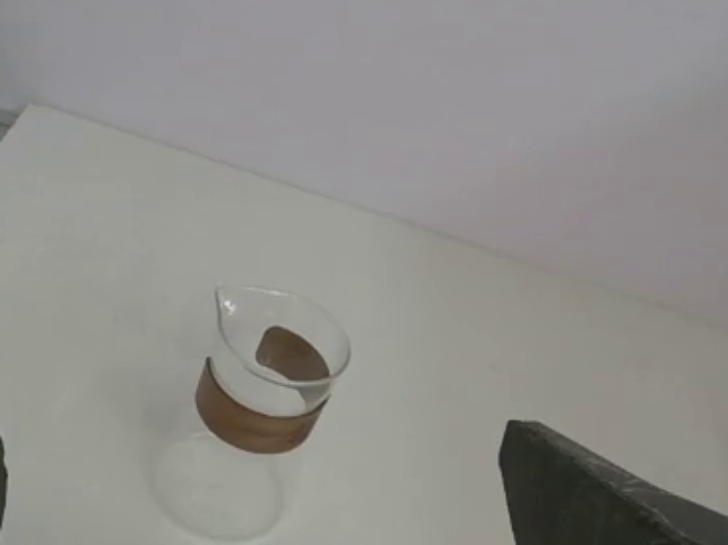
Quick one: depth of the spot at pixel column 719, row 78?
76.0cm
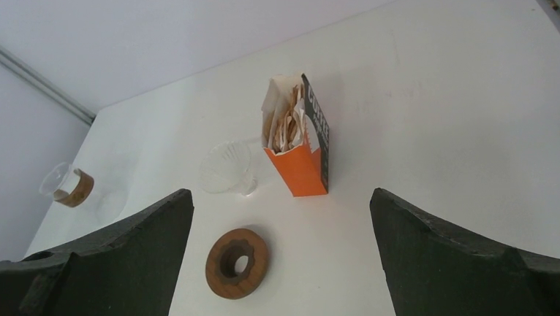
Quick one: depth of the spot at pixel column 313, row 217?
46.0cm
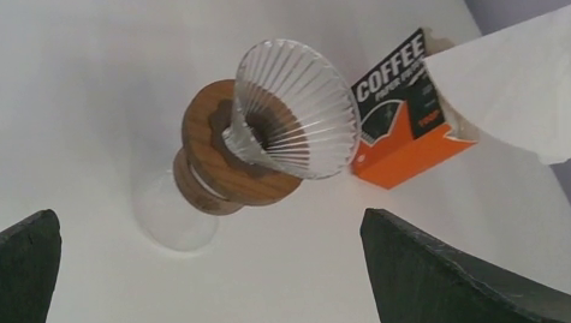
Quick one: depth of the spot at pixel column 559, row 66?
40.3cm
